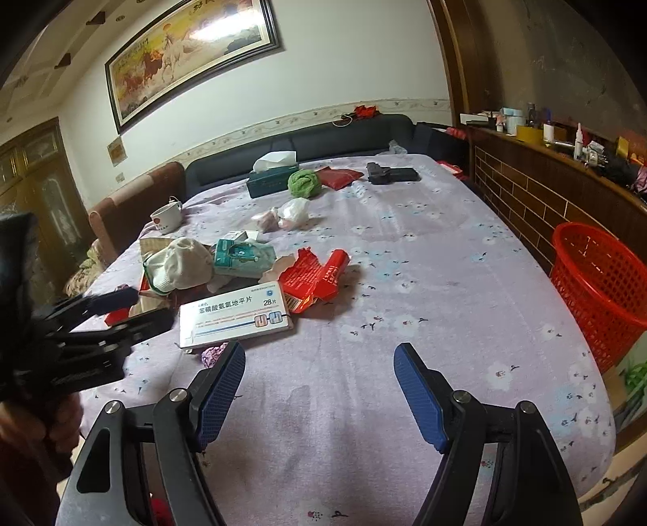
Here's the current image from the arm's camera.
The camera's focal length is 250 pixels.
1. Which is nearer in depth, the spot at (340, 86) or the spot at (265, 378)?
the spot at (265, 378)
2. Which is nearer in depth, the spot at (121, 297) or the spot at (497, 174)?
the spot at (121, 297)
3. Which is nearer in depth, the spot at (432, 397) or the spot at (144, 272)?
the spot at (432, 397)
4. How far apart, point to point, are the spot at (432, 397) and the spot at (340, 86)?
approximately 194.7 centimeters
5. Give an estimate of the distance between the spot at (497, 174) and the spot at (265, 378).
approximately 110.7 centimeters
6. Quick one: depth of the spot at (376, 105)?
approximately 143.2 centimeters
